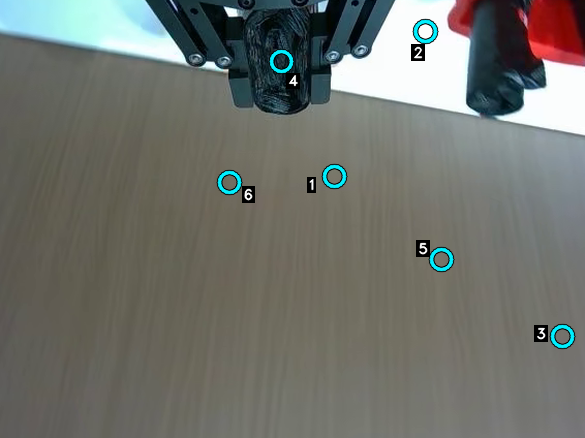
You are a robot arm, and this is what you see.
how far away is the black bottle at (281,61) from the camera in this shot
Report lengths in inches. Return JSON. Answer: {"answer_in": 5}
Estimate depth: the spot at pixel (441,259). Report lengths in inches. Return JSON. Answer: {"answer_in": 19}
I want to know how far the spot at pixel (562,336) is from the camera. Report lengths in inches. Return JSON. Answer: {"answer_in": 19}
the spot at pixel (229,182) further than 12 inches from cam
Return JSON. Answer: {"answer": true}
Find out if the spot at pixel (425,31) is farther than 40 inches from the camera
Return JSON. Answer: {"answer": false}
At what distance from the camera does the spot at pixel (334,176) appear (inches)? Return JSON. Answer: {"answer_in": 20}
